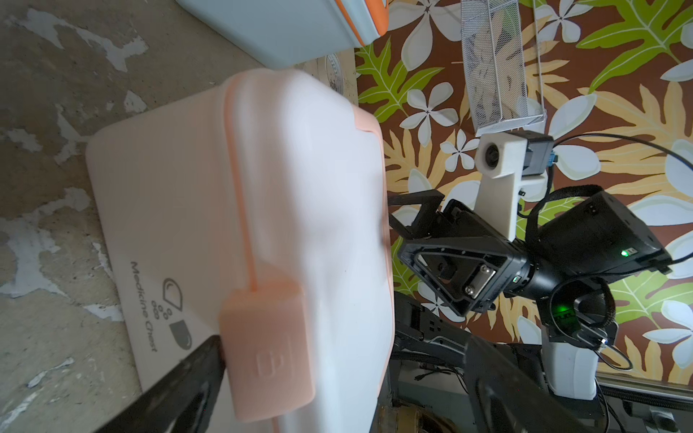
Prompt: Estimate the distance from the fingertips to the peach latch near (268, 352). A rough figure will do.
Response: 3 centimeters

